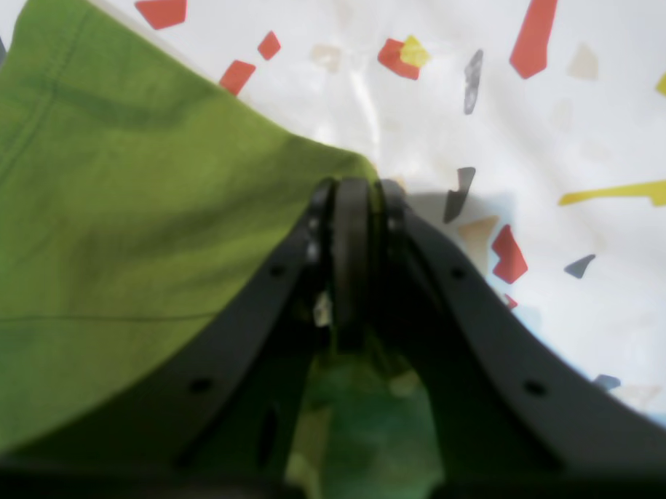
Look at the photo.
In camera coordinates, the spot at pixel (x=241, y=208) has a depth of one hundred nine millimetres.
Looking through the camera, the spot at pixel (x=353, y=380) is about one hundred nine millimetres away.
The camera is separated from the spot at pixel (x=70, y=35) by one hundred ten millimetres.
